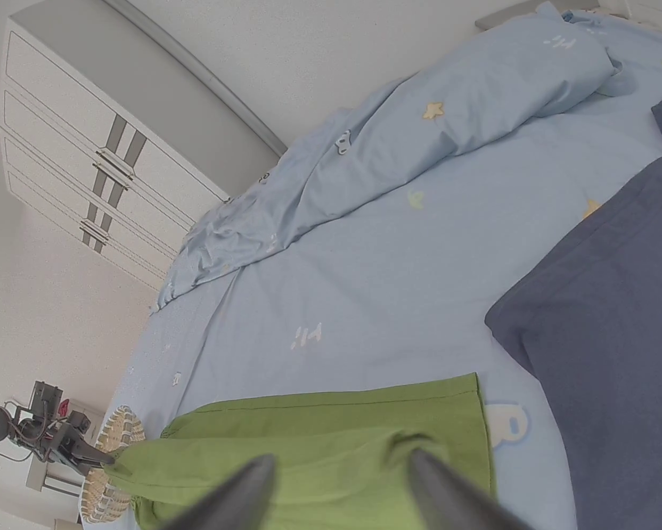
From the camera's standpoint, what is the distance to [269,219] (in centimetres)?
57.0

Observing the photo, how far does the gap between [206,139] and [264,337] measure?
1216mm

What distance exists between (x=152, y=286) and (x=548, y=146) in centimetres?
268.8

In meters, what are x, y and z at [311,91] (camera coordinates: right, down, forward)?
(-0.098, -0.869, 1.299)

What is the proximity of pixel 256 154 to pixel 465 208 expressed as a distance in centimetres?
141.2

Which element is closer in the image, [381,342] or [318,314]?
[381,342]

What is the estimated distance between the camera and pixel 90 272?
1.968 m

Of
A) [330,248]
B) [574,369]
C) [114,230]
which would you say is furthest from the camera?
[114,230]

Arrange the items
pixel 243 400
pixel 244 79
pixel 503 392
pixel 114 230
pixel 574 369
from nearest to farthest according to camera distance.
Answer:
pixel 574 369 → pixel 503 392 → pixel 243 400 → pixel 244 79 → pixel 114 230

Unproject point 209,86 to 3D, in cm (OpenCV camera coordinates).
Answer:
(-64.6, -98.6, 132.3)

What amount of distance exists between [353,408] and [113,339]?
294.5cm

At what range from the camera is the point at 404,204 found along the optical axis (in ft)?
1.218

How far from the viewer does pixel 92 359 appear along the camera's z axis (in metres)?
2.099

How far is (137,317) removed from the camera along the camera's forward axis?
2.276 meters

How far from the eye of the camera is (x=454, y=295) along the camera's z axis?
9.17 inches

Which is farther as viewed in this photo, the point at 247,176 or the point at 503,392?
the point at 247,176

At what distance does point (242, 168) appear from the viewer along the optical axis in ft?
4.476

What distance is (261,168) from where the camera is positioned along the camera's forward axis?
57.94 inches

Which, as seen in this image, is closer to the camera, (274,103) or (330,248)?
(330,248)

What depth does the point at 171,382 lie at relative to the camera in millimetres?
540

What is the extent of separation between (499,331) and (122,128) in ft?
4.919

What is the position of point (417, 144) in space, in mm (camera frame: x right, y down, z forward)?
(121, -176, 379)

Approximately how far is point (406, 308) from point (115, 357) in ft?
10.033
